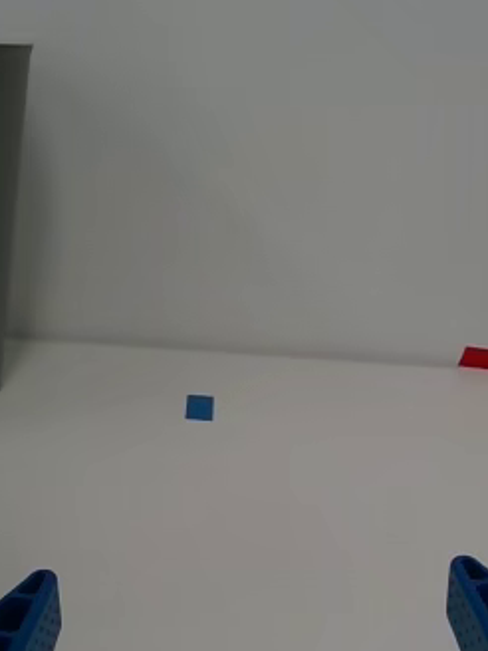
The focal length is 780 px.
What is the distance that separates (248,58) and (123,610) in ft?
1.291

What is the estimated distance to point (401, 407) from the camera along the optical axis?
23.20 inches

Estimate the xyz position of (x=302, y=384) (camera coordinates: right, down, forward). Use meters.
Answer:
(0.046, 0.046, 0.609)

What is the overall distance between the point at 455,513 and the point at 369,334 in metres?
0.229

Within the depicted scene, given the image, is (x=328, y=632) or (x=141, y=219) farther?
(x=141, y=219)

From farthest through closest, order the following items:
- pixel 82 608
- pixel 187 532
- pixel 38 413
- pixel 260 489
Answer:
pixel 38 413 > pixel 260 489 > pixel 187 532 > pixel 82 608

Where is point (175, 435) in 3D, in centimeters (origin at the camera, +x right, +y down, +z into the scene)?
(-4.5, 7.2, 50.9)

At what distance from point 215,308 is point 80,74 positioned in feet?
0.671

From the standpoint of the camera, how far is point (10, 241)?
19.74 inches

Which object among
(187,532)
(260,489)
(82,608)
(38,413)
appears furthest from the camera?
(38,413)

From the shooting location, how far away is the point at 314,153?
59.9 cm

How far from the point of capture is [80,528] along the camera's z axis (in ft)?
1.324

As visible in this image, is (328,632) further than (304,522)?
No

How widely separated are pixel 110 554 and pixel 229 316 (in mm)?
291

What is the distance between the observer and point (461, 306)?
0.659 metres

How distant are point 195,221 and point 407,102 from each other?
183mm

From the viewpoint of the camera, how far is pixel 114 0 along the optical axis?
1.798 ft

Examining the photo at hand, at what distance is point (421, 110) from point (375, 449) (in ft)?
0.848

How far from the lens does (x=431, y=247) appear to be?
637mm

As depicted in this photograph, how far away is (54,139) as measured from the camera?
22.84 inches

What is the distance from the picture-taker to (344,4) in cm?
56.0

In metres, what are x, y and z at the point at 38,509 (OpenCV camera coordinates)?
(-0.110, 0.099, 0.415)

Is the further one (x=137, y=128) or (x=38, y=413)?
(x=137, y=128)
